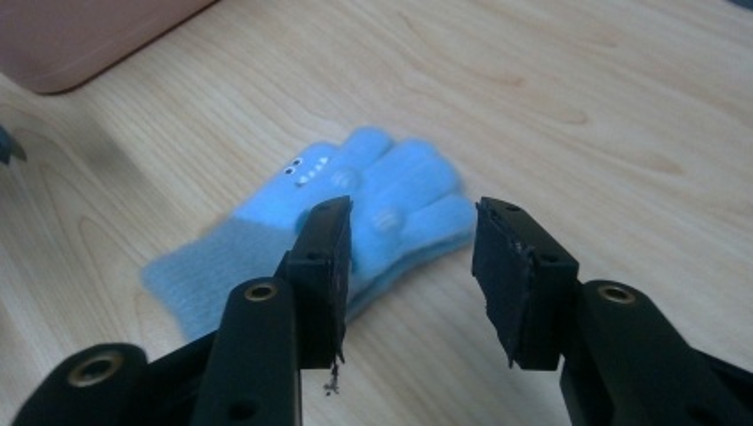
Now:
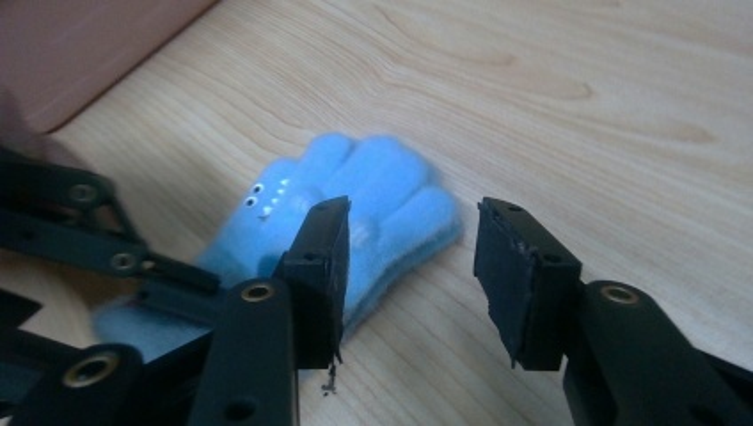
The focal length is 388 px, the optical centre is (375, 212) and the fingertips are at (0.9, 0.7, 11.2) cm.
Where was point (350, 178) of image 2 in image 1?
[388, 170]
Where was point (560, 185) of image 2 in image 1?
[555, 197]
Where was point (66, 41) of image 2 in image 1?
[97, 3]
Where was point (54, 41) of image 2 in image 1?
[85, 1]
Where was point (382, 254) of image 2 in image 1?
[403, 243]
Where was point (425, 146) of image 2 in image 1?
[442, 150]
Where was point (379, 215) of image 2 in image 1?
[407, 208]
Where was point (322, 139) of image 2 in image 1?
[364, 130]
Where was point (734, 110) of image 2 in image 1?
[700, 150]
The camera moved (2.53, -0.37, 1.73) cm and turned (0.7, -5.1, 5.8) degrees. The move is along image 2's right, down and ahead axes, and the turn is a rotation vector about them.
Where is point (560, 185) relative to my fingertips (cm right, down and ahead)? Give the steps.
In image 1: (555, 197)
Lens distortion: small
With the camera's turn undone = (555, 197) rotated by (-0.7, 5.1, -5.8) degrees = (596, 180)
Shift in x = 596 - 560 = 36 px
Pixels from centre = 596 - 375 = 221 px
Depth = (focal length · move right - pixels from centre · move ahead) / shift = (388 · 2.53 - 221 · 1.73) / 36 = (981.64 - 382.33) / 36 = 599.31 / 36 = 16.6 cm
Right of the camera = (x - centre x) · depth / focal length = (560 - 375) · 16.6 / 388 = 7.9 cm
Down from the camera = (y - centre y) · depth / focal length = (185 - 212) · 16.6 / 388 = -1.2 cm
From the fingertips = (right, down, depth) - fingertips = (7.9, -1.2, 16.6) - (0.9, 0.7, 11.2) = (7.0, -1.9, 5.4) cm
If I closed now, would that point be between the fingertips? no
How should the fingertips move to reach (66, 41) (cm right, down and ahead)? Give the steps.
In image 1: (97, 3)
Lens distortion: small
With the camera's turn undone = (97, 3) rotated by (-0.7, 5.1, -5.8) degrees = (130, 47)
Shift in x = 130 - 66 = 64 px
Pixels from centre = 130 - 375 = -245 px
Depth = (focal length · move right - pixels from centre · move ahead) / shift = (388 · 2.53 - (-245) · 1.73) / 64 = (981.64 - (-423.85)) / 64 = 1405.49 / 64 = 22.0 cm
Right of the camera ≈ -17.7 cm
Down from the camera ≈ -9.8 cm
From the fingertips = (right, down, depth) - fingertips = (-17.7, -9.8, 22.0) - (0.9, 0.7, 11.2) = (-18.6, -10.5, 10.8) cm
If I closed now, would that point be between the fingertips? no
